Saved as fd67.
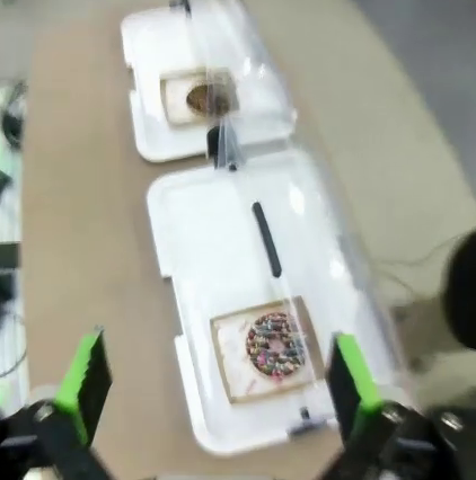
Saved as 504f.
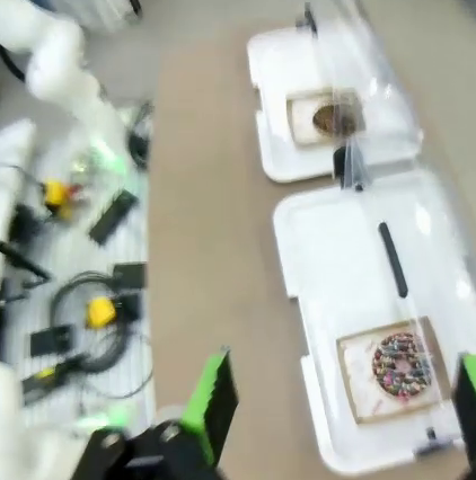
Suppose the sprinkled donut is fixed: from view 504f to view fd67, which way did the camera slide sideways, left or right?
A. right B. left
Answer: A
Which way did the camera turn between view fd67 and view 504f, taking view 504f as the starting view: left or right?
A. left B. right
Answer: B
